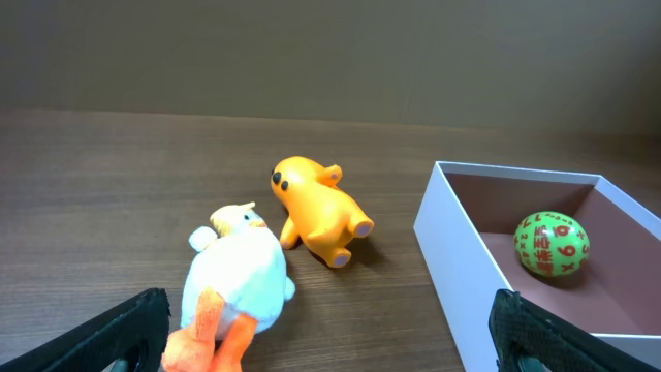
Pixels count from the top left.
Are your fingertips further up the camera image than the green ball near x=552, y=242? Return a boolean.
False.
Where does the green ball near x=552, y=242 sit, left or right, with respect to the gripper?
Right.
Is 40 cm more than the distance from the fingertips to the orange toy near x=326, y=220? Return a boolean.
True
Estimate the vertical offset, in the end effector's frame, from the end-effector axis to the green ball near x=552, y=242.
Down 12 cm.
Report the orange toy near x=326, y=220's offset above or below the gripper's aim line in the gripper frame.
Down 9 cm.
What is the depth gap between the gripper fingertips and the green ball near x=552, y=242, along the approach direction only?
19 cm.
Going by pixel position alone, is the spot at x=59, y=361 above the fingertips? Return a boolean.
False.
